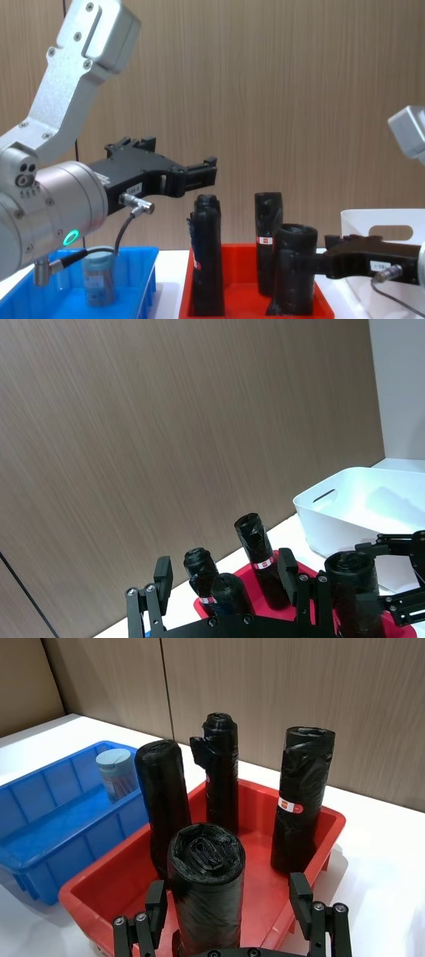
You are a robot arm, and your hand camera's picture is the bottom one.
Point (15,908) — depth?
About 332 millimeters.
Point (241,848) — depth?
About 164 millimeters.
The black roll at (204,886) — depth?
About 148 millimeters.
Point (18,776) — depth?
About 573 millimeters.
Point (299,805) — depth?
About 298 millimeters.
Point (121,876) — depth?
About 308 millimeters.
